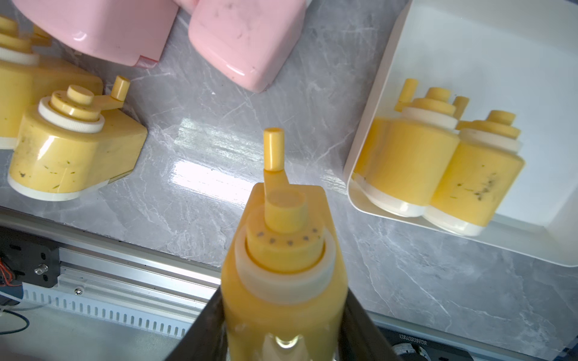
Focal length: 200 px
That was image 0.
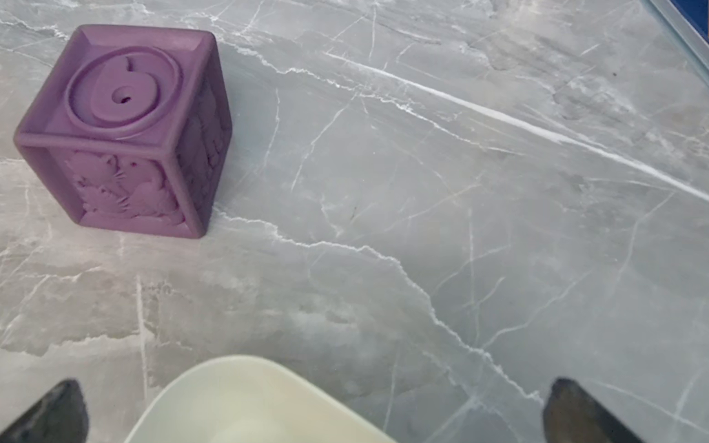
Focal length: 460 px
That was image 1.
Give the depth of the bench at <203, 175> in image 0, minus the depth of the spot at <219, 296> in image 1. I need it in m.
0.057 m.
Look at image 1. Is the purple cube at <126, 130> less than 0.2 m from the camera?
Yes.
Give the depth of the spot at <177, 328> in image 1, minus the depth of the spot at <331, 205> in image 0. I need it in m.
-0.069 m.
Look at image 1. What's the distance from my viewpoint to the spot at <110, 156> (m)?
~0.146 m.
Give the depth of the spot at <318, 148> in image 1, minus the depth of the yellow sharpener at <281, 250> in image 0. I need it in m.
0.151 m.
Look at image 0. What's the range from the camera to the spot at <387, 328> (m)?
~0.302 m.
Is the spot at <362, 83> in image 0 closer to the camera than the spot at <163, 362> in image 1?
No.
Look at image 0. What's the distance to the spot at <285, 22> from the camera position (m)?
~0.123 m.
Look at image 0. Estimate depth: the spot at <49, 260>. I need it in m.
~0.267 m.
